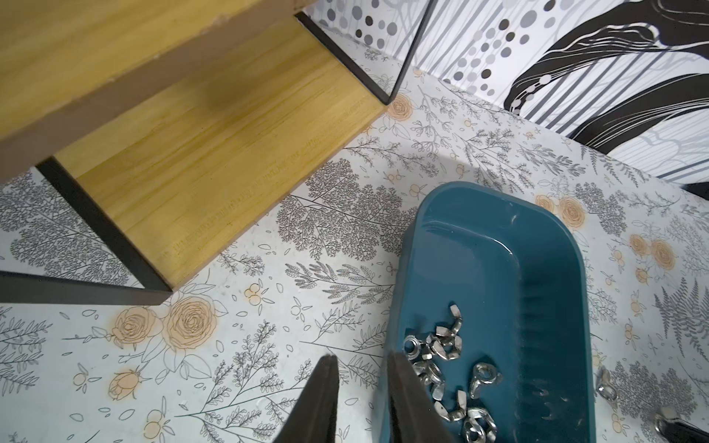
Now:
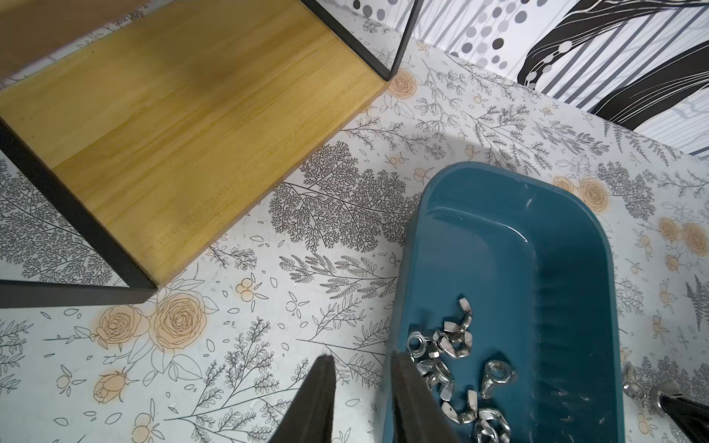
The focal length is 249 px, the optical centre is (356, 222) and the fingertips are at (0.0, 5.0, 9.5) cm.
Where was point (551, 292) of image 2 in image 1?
[533, 300]
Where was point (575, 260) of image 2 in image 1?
[553, 271]
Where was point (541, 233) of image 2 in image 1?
[524, 246]
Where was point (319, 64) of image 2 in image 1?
[325, 88]
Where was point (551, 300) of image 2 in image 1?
[533, 308]
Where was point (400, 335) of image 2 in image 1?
[397, 336]
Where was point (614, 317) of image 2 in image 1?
[587, 324]
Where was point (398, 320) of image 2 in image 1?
[395, 325]
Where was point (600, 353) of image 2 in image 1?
[576, 357]
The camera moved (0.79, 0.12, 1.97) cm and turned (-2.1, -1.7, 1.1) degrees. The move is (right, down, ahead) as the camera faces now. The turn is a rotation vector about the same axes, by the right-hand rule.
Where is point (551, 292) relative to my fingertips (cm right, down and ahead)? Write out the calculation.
Same point in image 1: (533, 300)
Lens distortion: small
Corrected for the turn = (533, 300) rotated by (2.1, 1.7, -1.1) degrees = (544, 288)
Disparity in x = 544 - 551 = -7 px, too small to triangulate
Estimated depth: about 23.6 cm
Right of the camera: about 18.5 cm
Down from the camera: about 6.2 cm
Offset = (right, down, depth) - fingertips = (18.5, 6.2, 23.6) - (0.0, 5.0, 9.5) = (18.5, 1.2, 14.1) cm
Between the fingers? no
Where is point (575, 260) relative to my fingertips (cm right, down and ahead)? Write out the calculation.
Same point in image 1: (553, 271)
Lens distortion: small
Corrected for the turn = (553, 271) rotated by (2.1, 1.7, -1.1) degrees = (565, 259)
Disparity in x = 565 - 575 = -10 px
Pixels from centre = 565 - 356 = 209 px
Depth = (focal length * move right - pixels from centre * move ahead) / disparity = (249 * 0.79 - 209 * 1.97) / (-10) = (196.71 - 411.73) / (-10) = -215.02 / (-10) = 21.5 cm
Right of the camera: about 18.9 cm
Down from the camera: about 3.1 cm
Offset = (right, down, depth) - fingertips = (18.9, 3.1, 21.5) - (0.0, 5.0, 9.5) = (18.9, -1.9, 12.0) cm
Between the fingers? no
